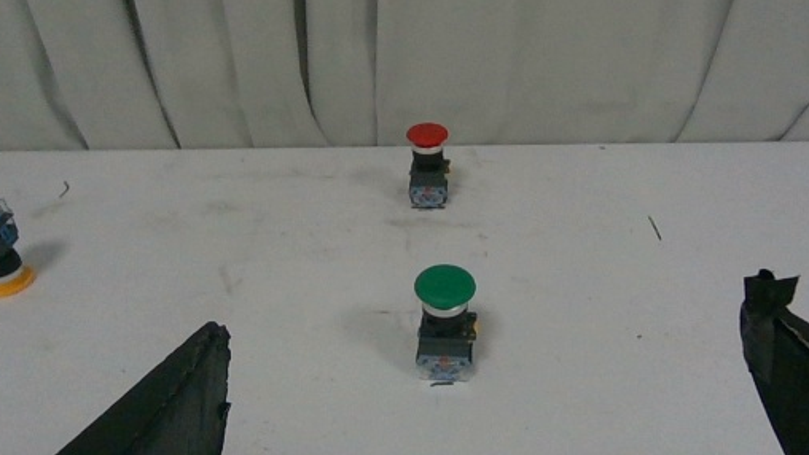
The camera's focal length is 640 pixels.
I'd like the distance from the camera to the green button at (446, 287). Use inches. 15.4 in
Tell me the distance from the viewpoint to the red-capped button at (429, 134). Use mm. 580 mm
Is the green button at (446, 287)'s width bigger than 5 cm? no
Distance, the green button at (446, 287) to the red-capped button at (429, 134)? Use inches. 8.6 in
